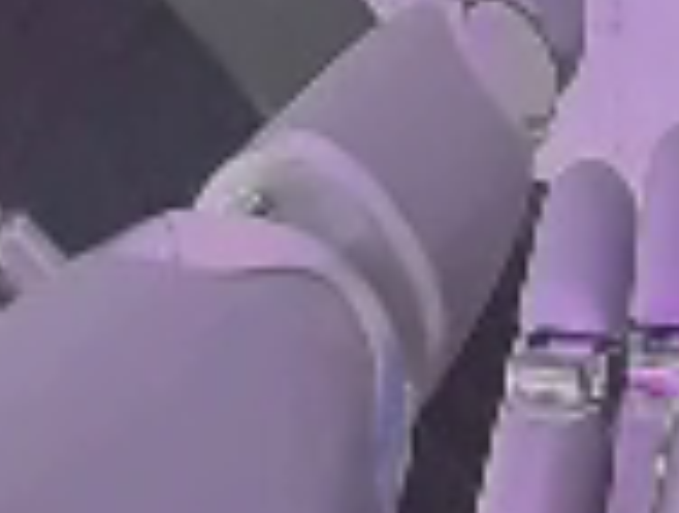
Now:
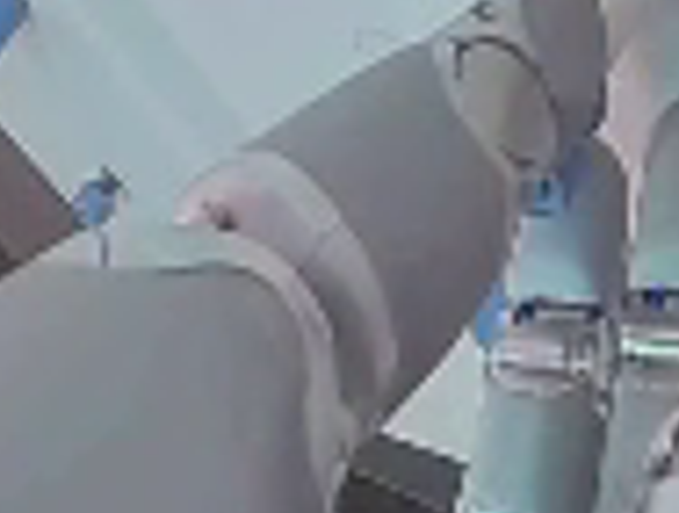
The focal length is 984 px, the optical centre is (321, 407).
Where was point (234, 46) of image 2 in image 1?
out of view
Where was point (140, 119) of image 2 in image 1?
out of view
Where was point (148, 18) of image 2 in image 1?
out of view
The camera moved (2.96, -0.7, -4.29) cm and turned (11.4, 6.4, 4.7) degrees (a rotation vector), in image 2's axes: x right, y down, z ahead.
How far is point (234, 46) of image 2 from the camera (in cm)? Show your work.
Match in image 1: out of view, so can't triangulate
Depth ≈ 21.1 cm
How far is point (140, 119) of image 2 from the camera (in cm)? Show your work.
Match in image 1: out of view, so can't triangulate
Depth ≈ 25.4 cm
